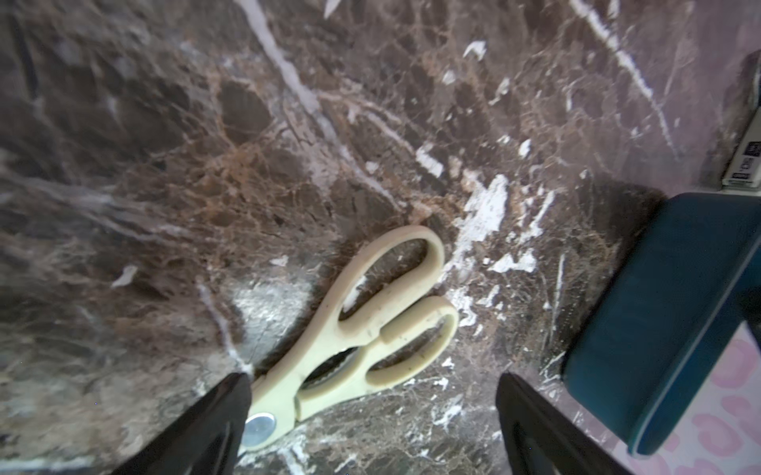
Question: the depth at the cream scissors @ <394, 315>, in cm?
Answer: 13.6 centimetres

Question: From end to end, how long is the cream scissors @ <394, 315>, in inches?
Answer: 4.5 inches

